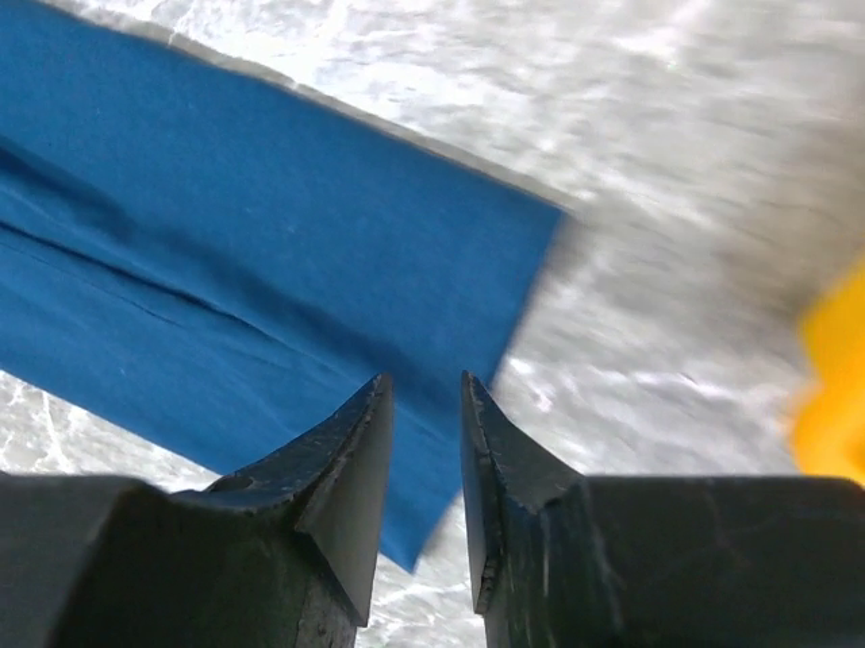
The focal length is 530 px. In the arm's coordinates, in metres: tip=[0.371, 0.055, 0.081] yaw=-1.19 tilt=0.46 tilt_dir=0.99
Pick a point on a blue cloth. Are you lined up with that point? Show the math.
Blue cloth: at (226, 253)
Spot straight below the gripper: (478, 288)
Gap right in the image ≈ -0.113 m
Gap up in the image ≈ 0.003 m
Image right, in the arm's axes = (cos(yaw), sin(yaw)) = (cos(-1.19), sin(-1.19)) = (0.372, -0.928)
Image up, in the arm's axes = (-sin(yaw), cos(yaw)) = (0.928, 0.372)
Move = gap right × image right + gap up × image up = -0.113 × (0.372, -0.928) + 0.003 × (0.928, 0.372) = (-0.039, 0.106) m
New position = tip + move = (0.371, 0.055) + (-0.039, 0.106) = (0.332, 0.161) m
Distance to move = √((-0.039)² + 0.106²) = 0.113 m
Lined up (within 0.02 m)? 0.113 ≥ 0.02, so no
